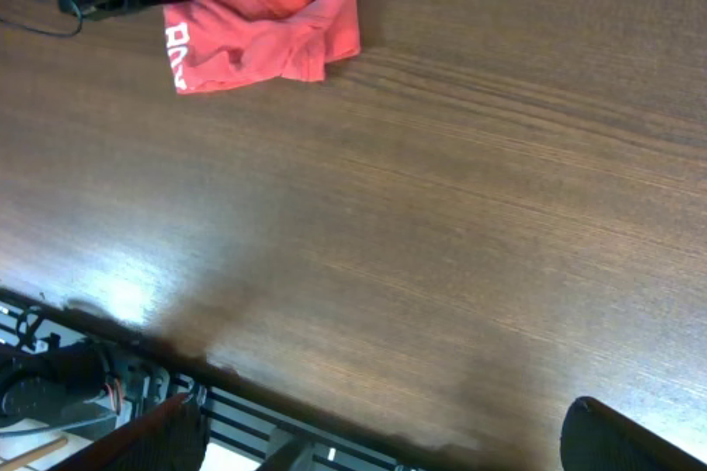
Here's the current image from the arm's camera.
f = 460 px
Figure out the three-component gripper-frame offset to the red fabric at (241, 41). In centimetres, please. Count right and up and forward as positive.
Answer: [-13.8, +7.4, +40.4]
